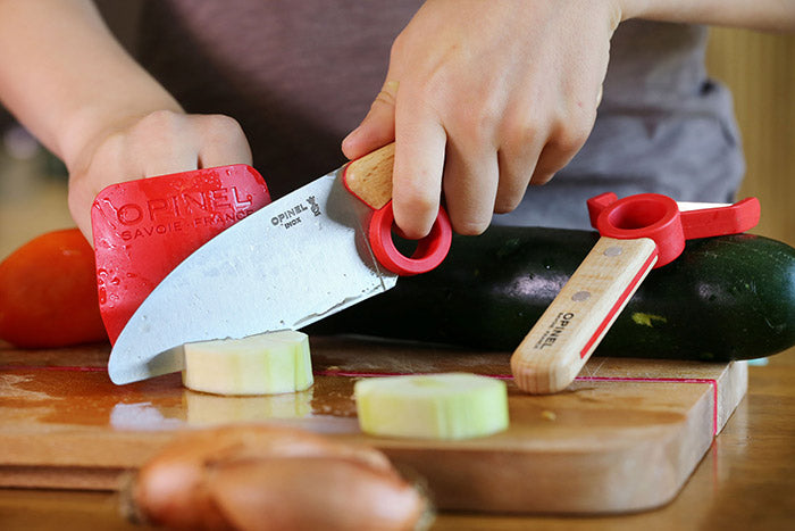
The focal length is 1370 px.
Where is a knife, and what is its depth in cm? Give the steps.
Position in the image: (278, 267)
Endpoints: (111, 353), (442, 209)
Span in the image = sqrt((442 - 111)**2 + (353 - 209)**2) = 361 px
Actual span ~ 11.9 cm
Distance = focal length * actual span / span in the image = 1370 * 11.9 / 361 = 45.2 cm
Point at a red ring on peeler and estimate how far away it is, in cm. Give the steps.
Position in the image: (645, 223)
Endpoints: (602, 210), (684, 235)
Span in the image = sqrt((684 - 602)**2 + (235 - 210)**2) = 86 px
Actual span ~ 2.9 cm
Distance = focal length * actual span / span in the image = 1370 * 2.9 / 86 = 46.2 cm
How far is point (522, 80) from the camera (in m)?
0.447
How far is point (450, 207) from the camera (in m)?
0.468
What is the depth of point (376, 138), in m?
0.455
